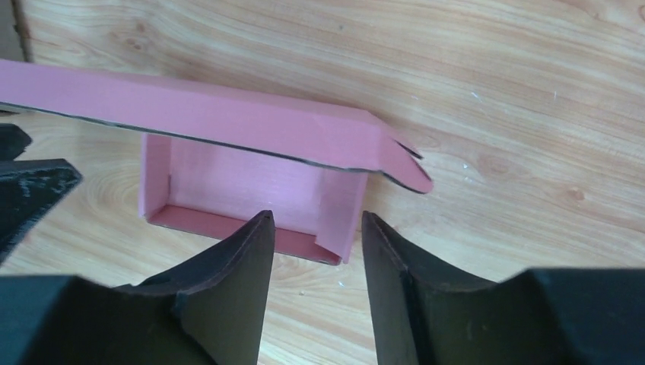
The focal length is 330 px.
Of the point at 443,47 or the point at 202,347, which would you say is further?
the point at 443,47

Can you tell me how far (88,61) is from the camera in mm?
207

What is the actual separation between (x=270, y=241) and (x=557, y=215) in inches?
6.57

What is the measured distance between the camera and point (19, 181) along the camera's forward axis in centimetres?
12.1

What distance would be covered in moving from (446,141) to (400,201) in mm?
44

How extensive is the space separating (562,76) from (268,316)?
0.231 metres

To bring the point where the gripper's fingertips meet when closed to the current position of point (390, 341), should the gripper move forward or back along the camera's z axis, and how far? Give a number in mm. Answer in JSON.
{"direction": "back", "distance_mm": 56}

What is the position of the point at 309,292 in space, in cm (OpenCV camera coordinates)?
(-0.7, 7.5, 21.8)

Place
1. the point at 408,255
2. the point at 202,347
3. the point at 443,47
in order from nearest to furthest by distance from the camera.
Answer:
the point at 202,347 → the point at 408,255 → the point at 443,47

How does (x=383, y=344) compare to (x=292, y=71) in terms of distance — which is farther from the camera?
(x=292, y=71)

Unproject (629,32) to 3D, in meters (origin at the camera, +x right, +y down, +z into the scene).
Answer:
(0.159, -0.076, 0.167)

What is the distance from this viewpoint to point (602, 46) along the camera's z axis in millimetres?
169

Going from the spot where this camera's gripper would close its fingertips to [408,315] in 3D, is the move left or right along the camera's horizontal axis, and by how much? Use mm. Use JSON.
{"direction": "right", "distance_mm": 26}

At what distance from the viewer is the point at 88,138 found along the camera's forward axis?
0.712 feet

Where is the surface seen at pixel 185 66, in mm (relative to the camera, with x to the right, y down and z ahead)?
(-82, -70, 199)

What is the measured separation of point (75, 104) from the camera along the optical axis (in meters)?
0.093

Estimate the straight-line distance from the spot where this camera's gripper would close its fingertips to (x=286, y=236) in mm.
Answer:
62

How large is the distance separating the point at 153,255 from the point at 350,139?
202 millimetres

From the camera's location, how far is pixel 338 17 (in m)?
0.183

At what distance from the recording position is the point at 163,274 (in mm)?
81

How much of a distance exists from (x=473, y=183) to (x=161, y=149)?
0.192 metres

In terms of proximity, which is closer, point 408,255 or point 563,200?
point 408,255

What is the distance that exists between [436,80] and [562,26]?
0.068m

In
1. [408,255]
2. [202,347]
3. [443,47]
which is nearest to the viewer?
[202,347]

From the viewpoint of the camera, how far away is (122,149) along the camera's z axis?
0.707 ft

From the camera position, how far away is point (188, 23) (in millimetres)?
194

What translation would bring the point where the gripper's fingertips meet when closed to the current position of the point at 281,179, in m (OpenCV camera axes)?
(-0.017, -0.019, 0.056)
